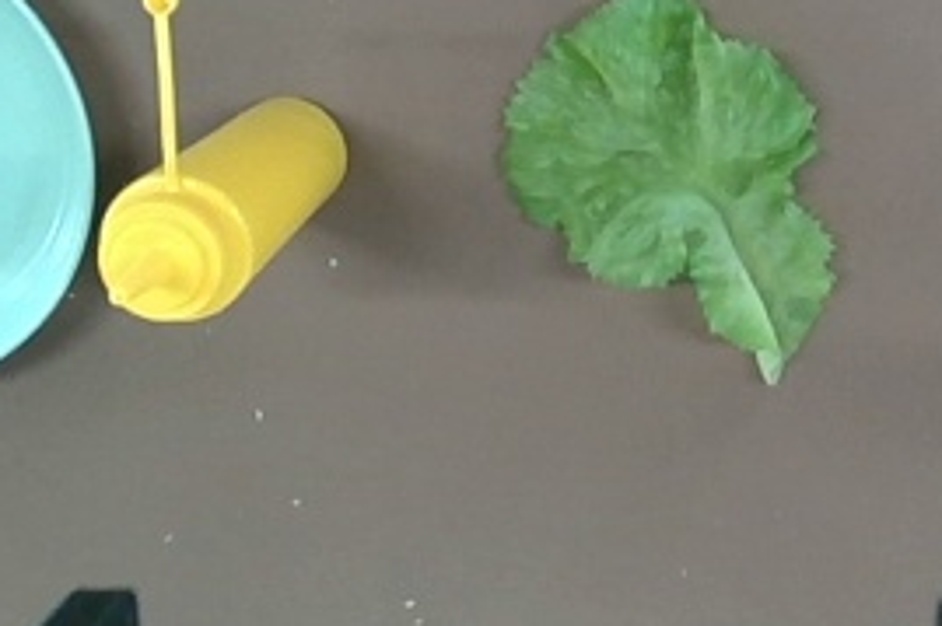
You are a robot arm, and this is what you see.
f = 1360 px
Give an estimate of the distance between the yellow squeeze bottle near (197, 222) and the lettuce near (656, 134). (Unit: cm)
Close to 19.5 centimeters.
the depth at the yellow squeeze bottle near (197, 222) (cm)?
It's 40.8 centimeters away.
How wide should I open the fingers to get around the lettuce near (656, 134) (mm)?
Around 144 millimeters, I'd say.
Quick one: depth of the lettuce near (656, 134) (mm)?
Close to 542 millimeters.
